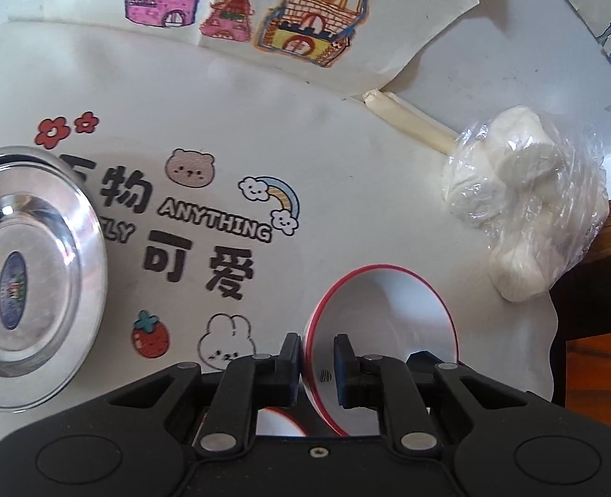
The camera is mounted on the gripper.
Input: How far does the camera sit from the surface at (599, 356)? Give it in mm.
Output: That's 452 millimeters.
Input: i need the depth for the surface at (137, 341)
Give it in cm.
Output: Roughly 19.8 centimeters.
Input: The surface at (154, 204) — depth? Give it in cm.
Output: Depth: 22.7 centimeters.
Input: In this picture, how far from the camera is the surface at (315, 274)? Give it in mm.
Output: Depth: 264 millimeters.
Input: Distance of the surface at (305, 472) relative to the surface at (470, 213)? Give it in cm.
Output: Estimated: 34.1 centimeters.
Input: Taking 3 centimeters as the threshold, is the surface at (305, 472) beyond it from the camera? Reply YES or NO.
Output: YES
